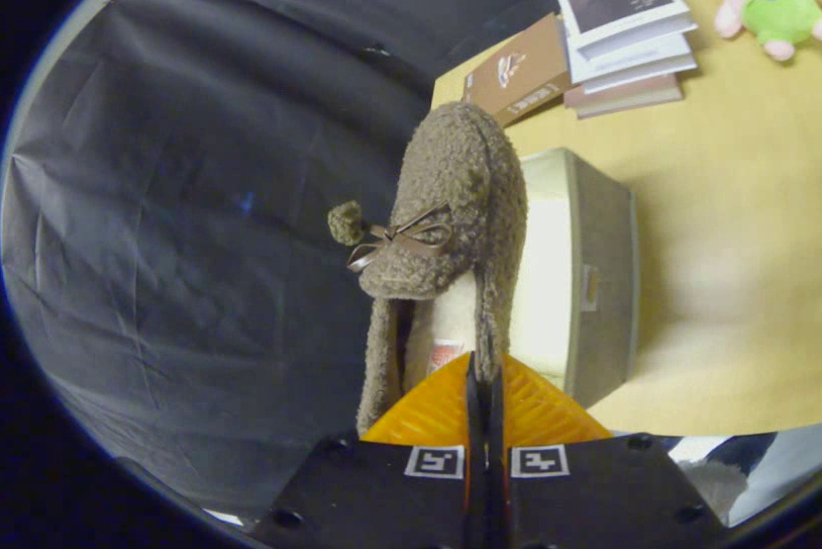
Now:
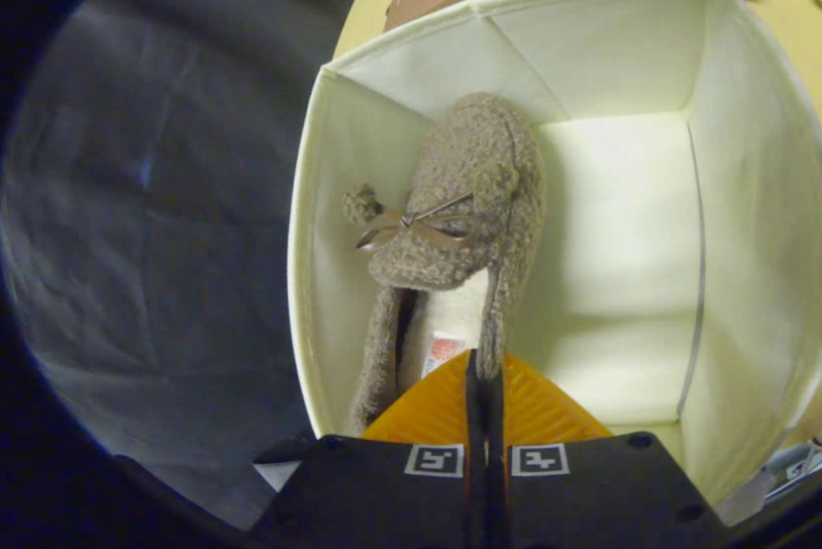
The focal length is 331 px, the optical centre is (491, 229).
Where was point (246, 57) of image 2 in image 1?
[357, 130]
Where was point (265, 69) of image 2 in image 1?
[373, 140]
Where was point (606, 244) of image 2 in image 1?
hidden
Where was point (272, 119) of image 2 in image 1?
[383, 179]
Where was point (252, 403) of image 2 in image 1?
[347, 387]
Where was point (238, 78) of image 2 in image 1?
[353, 147]
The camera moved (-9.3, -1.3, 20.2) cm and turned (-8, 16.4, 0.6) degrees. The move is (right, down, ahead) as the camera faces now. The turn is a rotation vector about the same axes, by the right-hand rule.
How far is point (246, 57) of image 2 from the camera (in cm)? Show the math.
Same point in image 1: (357, 130)
Lens distortion: too large to triangulate
Depth ≈ 44.5 cm
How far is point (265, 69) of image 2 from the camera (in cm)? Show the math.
Same point in image 1: (373, 140)
Lens distortion: too large to triangulate
Depth ≈ 49.0 cm
